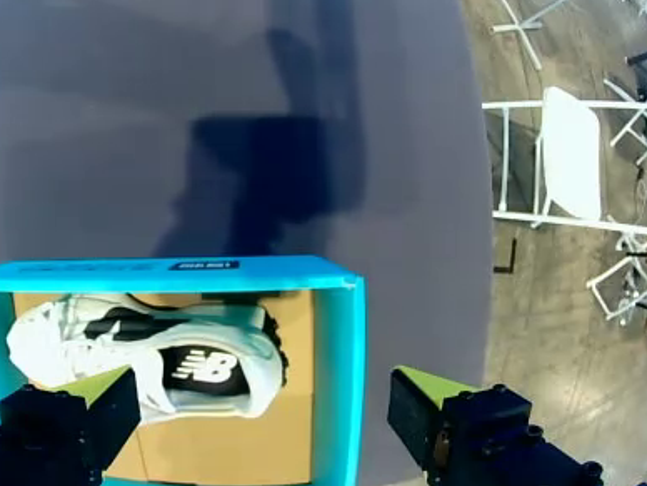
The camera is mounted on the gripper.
Using depth, how far is the spot at 200,394 from the spot at 305,264? (Unit: m)
=> About 0.148 metres, straight-line.
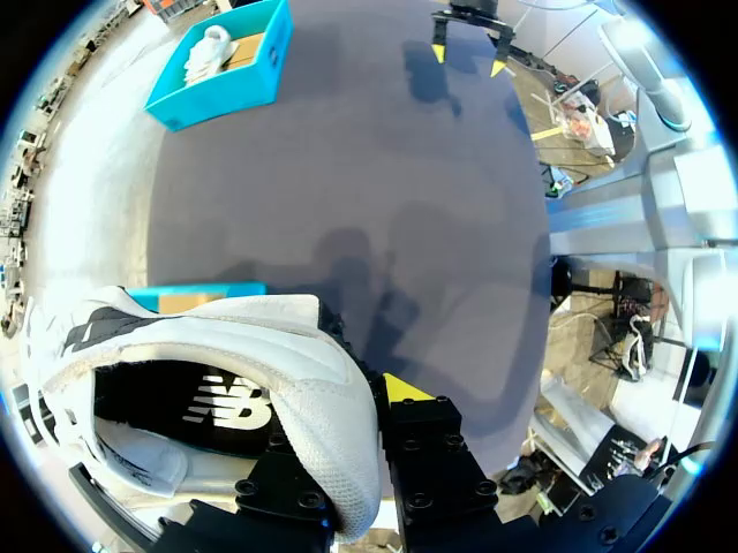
Using depth, how far is the spot at 531,135 from the spot at 473,376? (Unit: m)
=> About 0.632 metres, straight-line.
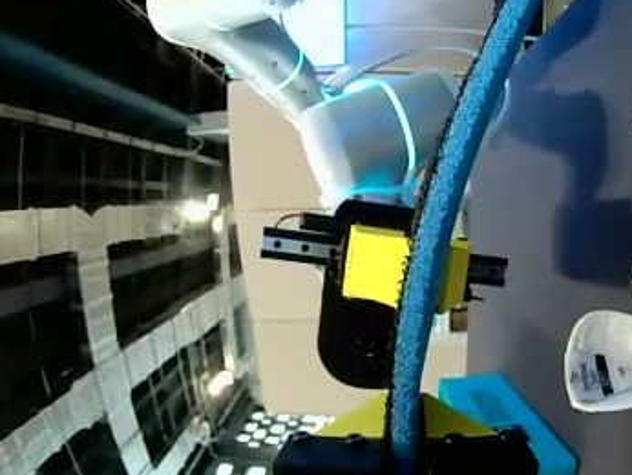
Using depth, how far is the spot at 537,284 from the spot at 391,189? (Unit: m)
=> About 0.355 metres, straight-line.
